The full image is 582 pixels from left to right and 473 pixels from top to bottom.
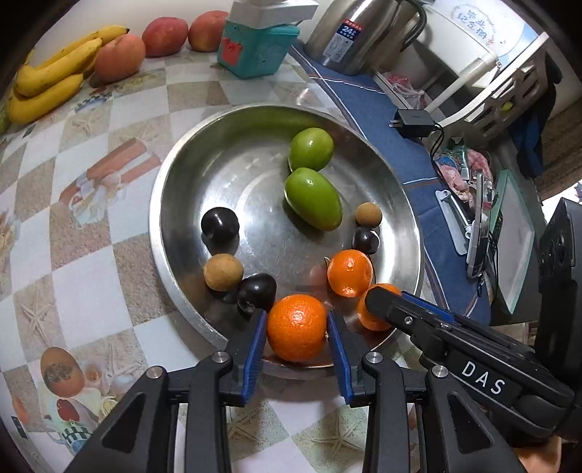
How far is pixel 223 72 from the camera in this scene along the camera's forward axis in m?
0.21

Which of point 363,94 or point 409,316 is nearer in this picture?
point 409,316

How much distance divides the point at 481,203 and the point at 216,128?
35.2 centimetres

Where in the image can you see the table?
(91,291)

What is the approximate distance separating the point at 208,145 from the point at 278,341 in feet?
0.50

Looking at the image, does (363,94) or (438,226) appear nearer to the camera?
(438,226)

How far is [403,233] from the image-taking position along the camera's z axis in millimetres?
203

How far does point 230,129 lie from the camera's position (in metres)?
0.16

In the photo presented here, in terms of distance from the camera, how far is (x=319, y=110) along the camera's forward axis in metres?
0.25

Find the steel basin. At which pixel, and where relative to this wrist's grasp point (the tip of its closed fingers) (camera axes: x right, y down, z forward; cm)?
(181, 203), offset (-8.3, -7.3, 1.5)

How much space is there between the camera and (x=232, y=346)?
0.09 meters

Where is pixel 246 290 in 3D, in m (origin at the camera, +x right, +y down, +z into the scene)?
(-0.030, 0.021, 0.134)

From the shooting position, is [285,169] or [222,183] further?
[285,169]

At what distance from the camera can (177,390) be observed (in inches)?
2.43

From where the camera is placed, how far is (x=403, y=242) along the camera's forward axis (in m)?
0.20

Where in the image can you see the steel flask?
(349, 32)

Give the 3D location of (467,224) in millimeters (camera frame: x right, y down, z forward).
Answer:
(278, -51, 278)

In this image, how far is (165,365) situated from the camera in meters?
0.12

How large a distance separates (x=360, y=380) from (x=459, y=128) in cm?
58.1

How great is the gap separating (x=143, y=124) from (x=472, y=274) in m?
0.47
